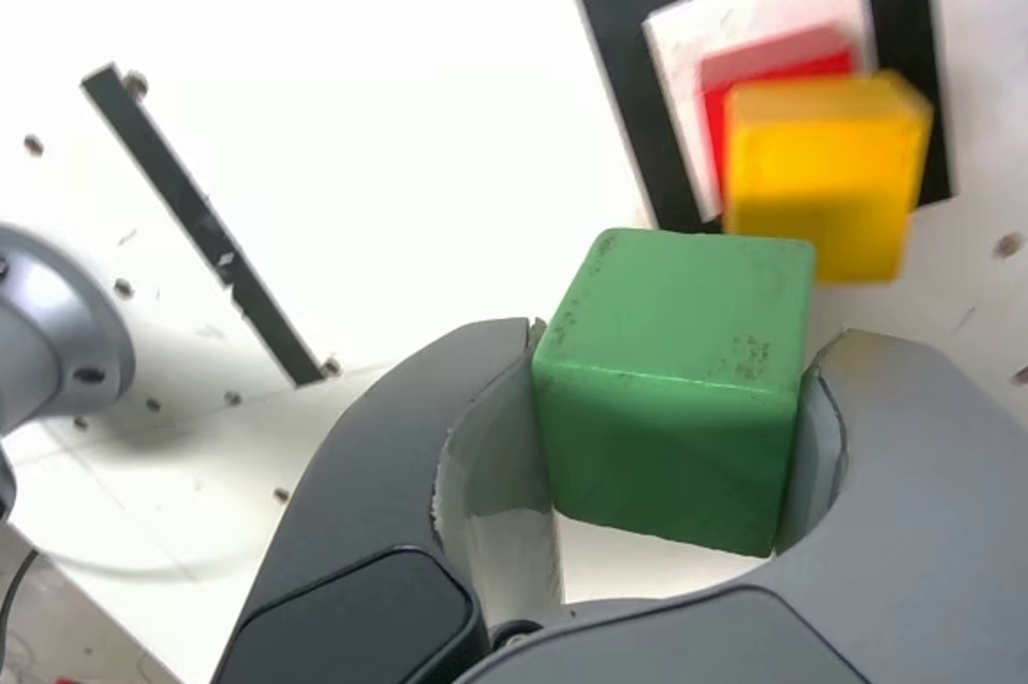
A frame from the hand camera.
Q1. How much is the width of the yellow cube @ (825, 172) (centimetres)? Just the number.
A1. 4.2

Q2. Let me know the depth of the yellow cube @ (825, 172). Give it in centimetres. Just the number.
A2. 15.3

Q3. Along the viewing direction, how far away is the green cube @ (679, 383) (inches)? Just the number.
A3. 3.9

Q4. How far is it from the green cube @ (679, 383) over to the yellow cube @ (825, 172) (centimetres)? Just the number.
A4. 8.4

